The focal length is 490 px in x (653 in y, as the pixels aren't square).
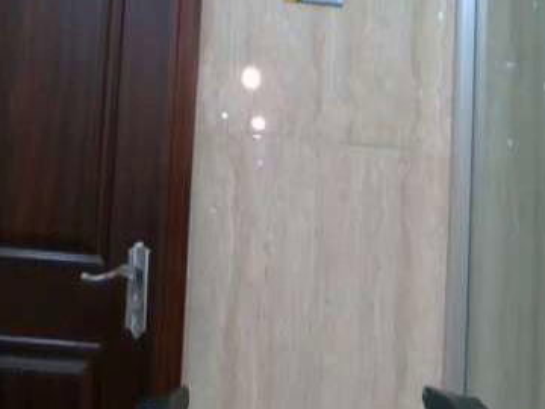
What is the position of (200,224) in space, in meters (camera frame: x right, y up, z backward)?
(-0.133, -0.028, -0.923)

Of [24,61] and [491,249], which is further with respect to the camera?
[24,61]

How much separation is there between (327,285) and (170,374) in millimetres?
312

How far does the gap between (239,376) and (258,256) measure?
0.17 metres

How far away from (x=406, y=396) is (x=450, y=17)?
0.56 m

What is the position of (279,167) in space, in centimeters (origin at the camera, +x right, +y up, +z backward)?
(1.5, 5.3, -93.5)

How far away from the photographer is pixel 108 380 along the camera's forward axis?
986 mm

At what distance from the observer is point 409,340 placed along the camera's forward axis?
90.5 cm

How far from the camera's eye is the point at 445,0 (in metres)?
0.97

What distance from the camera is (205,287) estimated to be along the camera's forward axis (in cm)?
91.2

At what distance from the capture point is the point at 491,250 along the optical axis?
2.908 ft

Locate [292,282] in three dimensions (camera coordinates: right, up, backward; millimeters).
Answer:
(40, -109, -913)

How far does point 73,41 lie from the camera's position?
3.458 feet

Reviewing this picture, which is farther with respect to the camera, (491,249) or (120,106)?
(120,106)

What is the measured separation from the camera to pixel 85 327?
0.99m

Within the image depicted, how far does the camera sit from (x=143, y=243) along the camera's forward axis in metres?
1.01

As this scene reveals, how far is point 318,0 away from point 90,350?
696mm

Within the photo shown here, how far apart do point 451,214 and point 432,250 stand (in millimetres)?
63

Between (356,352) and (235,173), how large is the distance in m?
0.34

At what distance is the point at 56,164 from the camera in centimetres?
102.9
